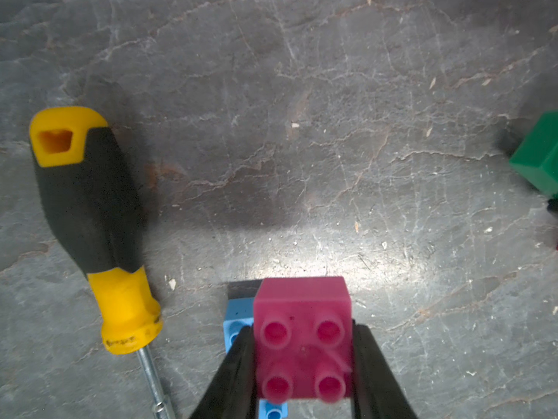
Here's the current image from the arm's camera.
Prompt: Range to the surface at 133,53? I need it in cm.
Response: 12.6 cm.

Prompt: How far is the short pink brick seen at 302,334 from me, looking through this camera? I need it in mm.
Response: Depth: 84 mm.

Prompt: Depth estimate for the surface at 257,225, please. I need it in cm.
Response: Approximately 14.8 cm.

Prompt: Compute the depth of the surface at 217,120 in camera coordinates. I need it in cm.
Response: Close to 13.4 cm.

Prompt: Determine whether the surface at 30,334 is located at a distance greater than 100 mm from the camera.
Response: yes

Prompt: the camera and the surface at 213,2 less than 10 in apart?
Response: yes

